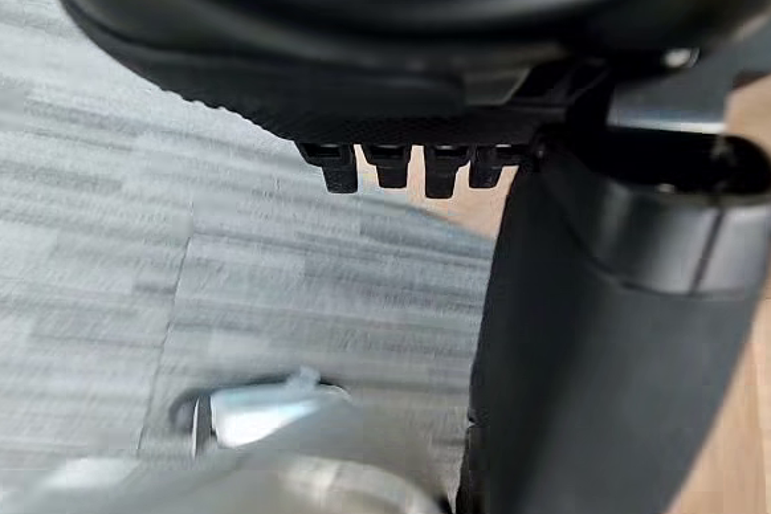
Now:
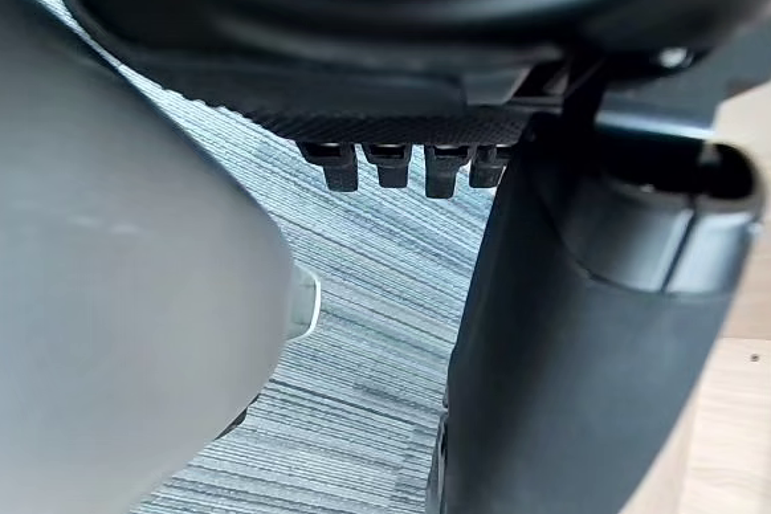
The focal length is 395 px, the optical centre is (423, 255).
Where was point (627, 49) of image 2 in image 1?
on the gripper
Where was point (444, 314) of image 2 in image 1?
hidden
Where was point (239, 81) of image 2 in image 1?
on the gripper
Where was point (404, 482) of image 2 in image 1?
hidden
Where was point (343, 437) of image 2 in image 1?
hidden
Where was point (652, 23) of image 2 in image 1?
on the gripper
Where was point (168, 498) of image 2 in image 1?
out of view
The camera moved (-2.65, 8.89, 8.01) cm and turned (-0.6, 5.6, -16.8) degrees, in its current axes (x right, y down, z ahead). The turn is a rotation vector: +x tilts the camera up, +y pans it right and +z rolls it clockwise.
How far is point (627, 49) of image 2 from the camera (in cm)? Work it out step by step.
In image 1: it moves with the camera, so can't triangulate
Depth by eye ≈ 4.6 cm
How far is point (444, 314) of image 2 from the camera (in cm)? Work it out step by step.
In image 1: hidden, so can't triangulate
Depth by eye ≈ 57.0 cm
